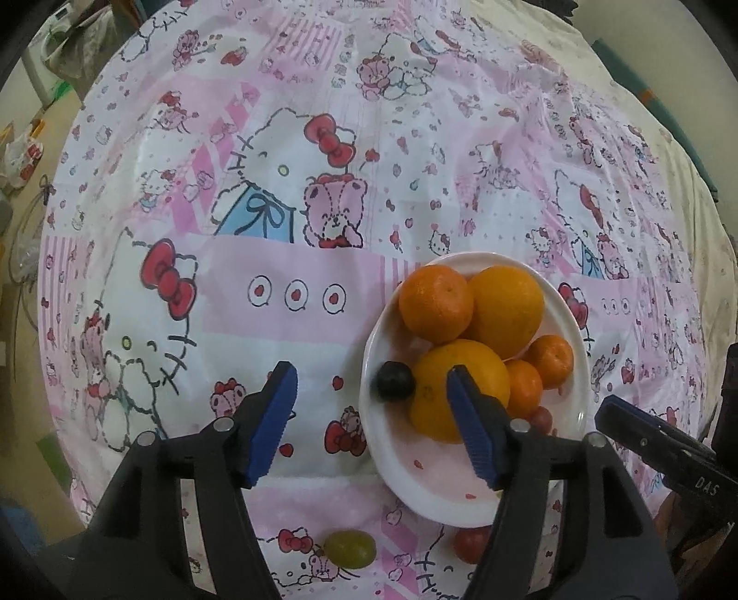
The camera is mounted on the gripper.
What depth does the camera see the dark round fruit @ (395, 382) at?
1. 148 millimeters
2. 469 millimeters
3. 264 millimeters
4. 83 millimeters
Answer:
1
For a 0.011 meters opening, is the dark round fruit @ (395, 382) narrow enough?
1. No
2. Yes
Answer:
1
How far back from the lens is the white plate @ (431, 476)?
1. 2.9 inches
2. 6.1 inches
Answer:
2
